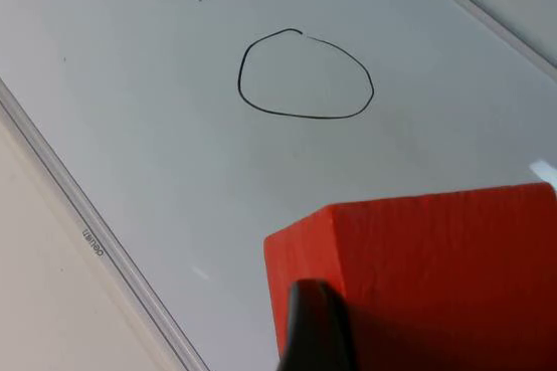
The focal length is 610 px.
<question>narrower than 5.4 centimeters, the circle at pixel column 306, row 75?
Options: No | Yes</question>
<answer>No</answer>
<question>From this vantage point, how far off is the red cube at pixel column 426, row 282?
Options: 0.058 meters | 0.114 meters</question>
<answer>0.114 meters</answer>
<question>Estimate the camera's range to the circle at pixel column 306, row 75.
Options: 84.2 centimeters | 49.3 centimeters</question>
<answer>49.3 centimeters</answer>
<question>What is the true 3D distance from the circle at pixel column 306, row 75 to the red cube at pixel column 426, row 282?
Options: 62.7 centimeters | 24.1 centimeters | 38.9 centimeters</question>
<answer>38.9 centimeters</answer>
